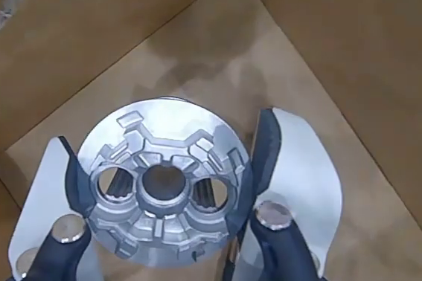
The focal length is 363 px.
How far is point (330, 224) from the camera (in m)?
0.090
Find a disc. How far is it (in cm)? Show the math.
Position in the image: (162, 191)
Opposite edges: (155, 99), (179, 265)
Size in pixels = √((179 - 155)² + (265 - 99)²) = 168 px
Real size ≈ 5.4 cm
Distance from the camera = focal length × real size / size in pixels = 363 × 5.4 / 168 = 11.7 cm
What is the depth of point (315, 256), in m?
0.086
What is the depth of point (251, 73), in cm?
23.2
